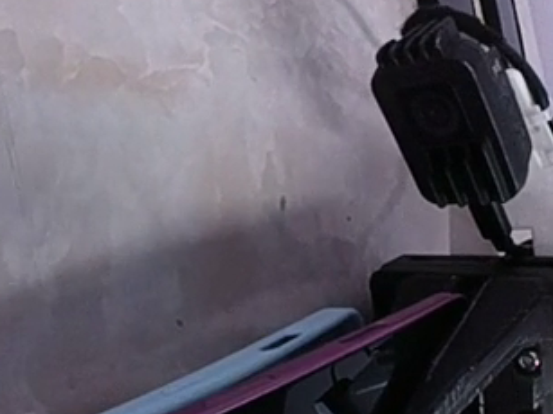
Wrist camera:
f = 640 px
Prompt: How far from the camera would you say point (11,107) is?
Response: It's roughly 12.9 cm from the lens.

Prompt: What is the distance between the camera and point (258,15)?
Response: I'd say 21.2 cm.

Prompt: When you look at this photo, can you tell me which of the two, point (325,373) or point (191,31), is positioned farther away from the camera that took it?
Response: Point (191,31) is the more distant one.

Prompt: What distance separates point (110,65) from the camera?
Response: Maybe 15.4 cm.

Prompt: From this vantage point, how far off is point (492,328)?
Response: It's 16.6 cm away.

